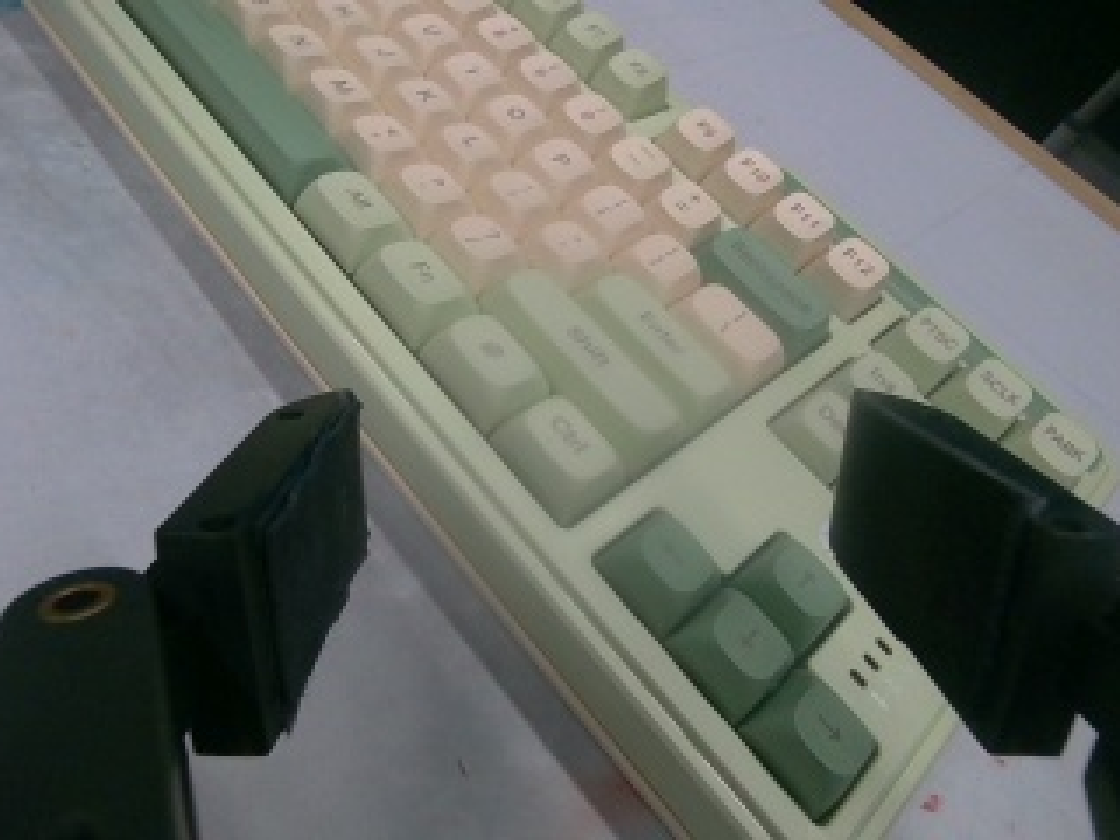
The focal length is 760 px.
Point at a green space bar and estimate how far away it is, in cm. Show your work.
Location: (260, 113)
Endpoints: (207, 108), (260, 63)
Size in the image = √((260 − 207)² + (108 − 63)²) = 70 px
Actual size ≈ 1.7 cm
Distance = focal length × actual size / size in the image = 760 × 1.7 / 70 = 18.5 cm
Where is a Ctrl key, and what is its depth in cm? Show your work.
Location: (561, 456)
Endpoints: (526, 415), (600, 503)
Size in the image = √((600 − 526)² + (503 − 415)²) = 115 px
Actual size ≈ 2.2 cm
Distance = focal length × actual size / size in the image = 760 × 2.2 / 115 = 14.5 cm
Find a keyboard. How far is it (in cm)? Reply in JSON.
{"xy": [533, 257], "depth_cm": 17.5}
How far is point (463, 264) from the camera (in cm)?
16.5
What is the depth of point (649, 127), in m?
0.220
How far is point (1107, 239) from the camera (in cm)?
35.4
